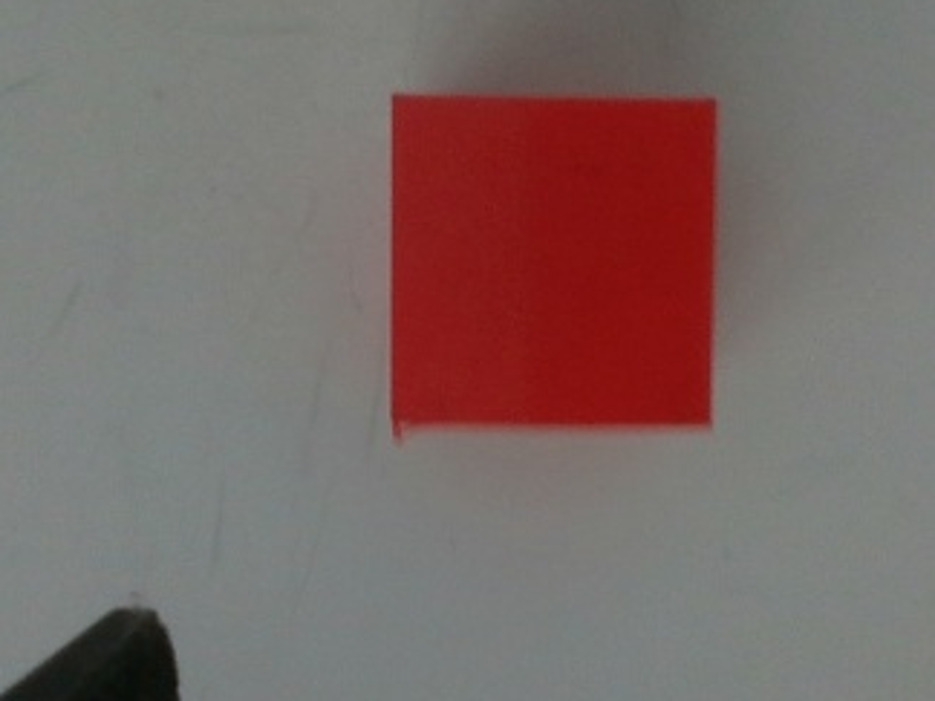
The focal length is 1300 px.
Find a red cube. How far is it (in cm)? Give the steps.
Position in the image: (549, 263)
Edge pixels: (554, 96), (554, 428)
Apparent size = 428 − 96 = 332 px
True size ≈ 4.9 cm
Distance from the camera = focal length × true size / apparent size = 1300 × 4.9 / 332 = 19.2 cm
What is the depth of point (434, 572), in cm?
25.0
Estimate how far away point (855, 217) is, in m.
0.248
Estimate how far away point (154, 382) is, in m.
0.245
